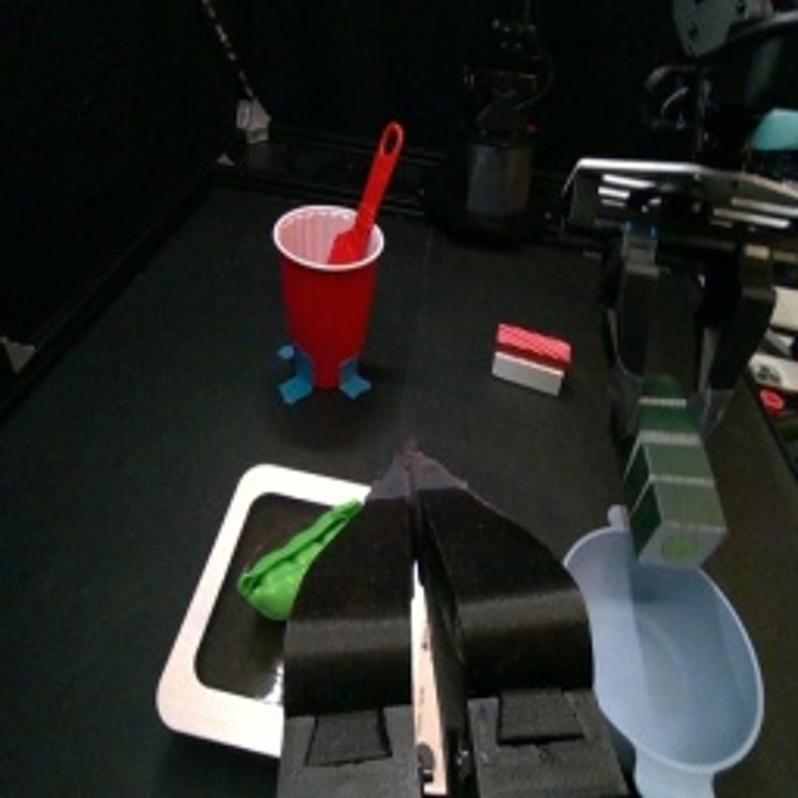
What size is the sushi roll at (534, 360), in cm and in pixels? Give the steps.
Real size ≈ 7.1 cm
Edges: (496, 350), (565, 369)
Size in pixels = sqrt((565 - 496)^2 + (369 - 350)^2) = 72 px
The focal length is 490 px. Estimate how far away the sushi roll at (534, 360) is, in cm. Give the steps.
Distance from the camera = focal length * real size / size in pixels = 490 * 7.1 / 72 = 48.3 cm
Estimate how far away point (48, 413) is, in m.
0.441
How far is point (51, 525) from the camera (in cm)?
37.3
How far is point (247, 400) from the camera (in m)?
0.472
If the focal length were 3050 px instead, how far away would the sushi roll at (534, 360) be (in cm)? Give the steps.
Distance from the camera = focal length * real size / size in pixels = 3050 * 7.1 / 72 = 300.8 cm
